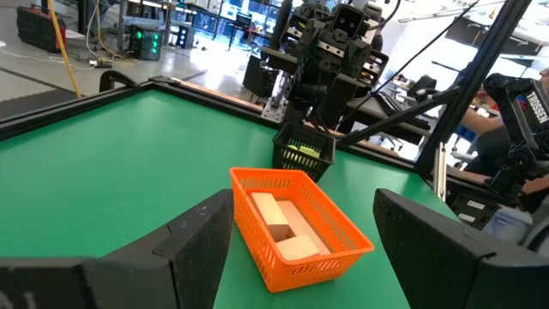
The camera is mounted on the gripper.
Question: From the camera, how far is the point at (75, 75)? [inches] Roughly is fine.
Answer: 110

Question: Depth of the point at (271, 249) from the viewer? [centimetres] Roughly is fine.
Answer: 25

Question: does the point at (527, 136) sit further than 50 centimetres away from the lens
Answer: yes

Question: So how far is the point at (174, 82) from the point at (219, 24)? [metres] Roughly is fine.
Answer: 3.87

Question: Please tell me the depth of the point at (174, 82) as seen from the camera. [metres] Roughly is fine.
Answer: 0.72

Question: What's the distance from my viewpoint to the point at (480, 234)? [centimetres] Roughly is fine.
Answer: 7

